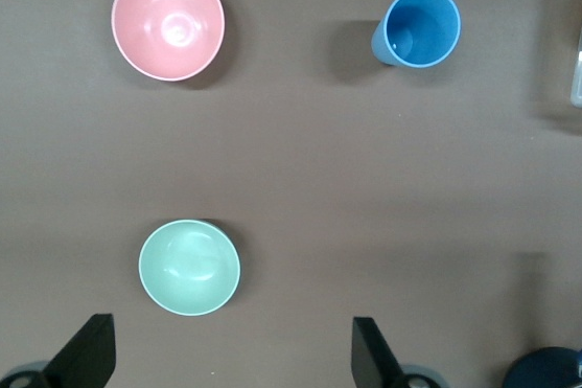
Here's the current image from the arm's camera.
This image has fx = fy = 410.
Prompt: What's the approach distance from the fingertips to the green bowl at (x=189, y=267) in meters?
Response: 0.408

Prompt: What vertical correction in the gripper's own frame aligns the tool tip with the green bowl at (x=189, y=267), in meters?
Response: down 0.116

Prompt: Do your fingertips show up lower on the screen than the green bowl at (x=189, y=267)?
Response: yes

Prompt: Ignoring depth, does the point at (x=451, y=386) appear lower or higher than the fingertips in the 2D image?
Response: lower

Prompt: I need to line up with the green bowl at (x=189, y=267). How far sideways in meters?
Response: left 0.092

